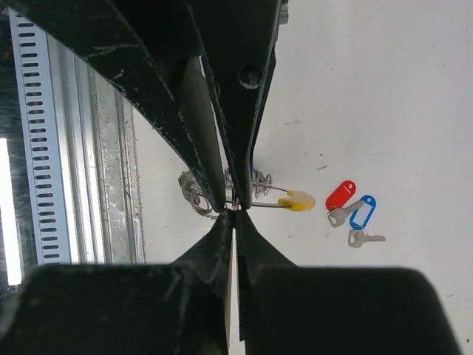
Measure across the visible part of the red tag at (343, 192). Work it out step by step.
True span ≈ 4.8 cm
Endpoints: (328, 209), (353, 183)
Apparent span = sqrt((353 - 328)^2 + (209 - 183)^2) = 36 px
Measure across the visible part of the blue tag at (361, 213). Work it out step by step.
True span ≈ 4.8 cm
Endpoints: (354, 228), (371, 196)
Apparent span = sqrt((371 - 354)^2 + (228 - 196)^2) = 36 px
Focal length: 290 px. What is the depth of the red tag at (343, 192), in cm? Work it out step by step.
Distance from the camera = focal length * true span / apparent span = 290 * 4.8 / 36 = 38.7 cm
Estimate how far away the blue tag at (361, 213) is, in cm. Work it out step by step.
Distance from the camera = focal length * true span / apparent span = 290 * 4.8 / 36 = 38.7 cm
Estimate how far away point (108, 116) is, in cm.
34.5
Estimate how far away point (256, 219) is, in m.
0.368
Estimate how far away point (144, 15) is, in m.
0.071
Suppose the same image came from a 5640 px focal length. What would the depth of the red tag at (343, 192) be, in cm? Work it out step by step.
Distance from the camera = focal length * true span / apparent span = 5640 * 4.8 / 36 = 752.0 cm
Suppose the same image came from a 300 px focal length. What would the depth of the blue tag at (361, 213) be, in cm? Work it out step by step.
Distance from the camera = focal length * true span / apparent span = 300 * 4.8 / 36 = 40.0 cm
